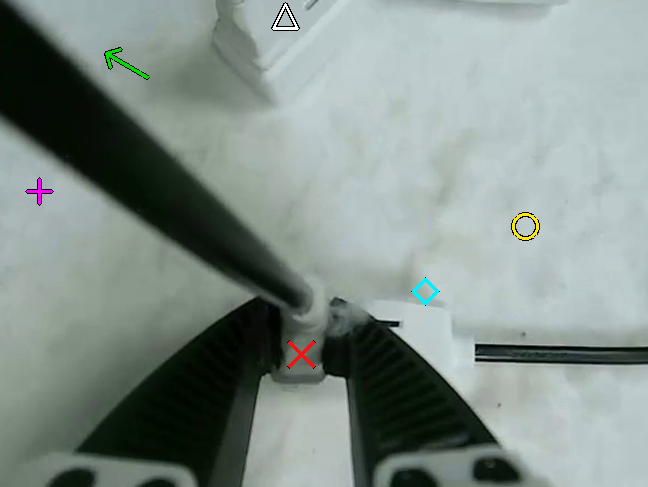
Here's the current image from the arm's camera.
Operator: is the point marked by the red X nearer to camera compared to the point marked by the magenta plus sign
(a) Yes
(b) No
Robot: a
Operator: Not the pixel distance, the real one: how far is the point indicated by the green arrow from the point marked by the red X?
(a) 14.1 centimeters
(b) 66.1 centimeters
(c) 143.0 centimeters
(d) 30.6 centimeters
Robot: a
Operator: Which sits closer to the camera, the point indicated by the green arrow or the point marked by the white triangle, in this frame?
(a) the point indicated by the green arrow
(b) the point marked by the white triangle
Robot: b
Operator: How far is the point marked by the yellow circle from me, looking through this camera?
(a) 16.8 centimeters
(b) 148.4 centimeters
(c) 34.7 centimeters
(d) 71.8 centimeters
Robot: a
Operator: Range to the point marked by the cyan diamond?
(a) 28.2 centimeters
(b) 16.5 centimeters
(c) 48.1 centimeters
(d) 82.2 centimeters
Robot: b
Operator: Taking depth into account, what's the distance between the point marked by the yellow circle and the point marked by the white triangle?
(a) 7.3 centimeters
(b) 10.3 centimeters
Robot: b
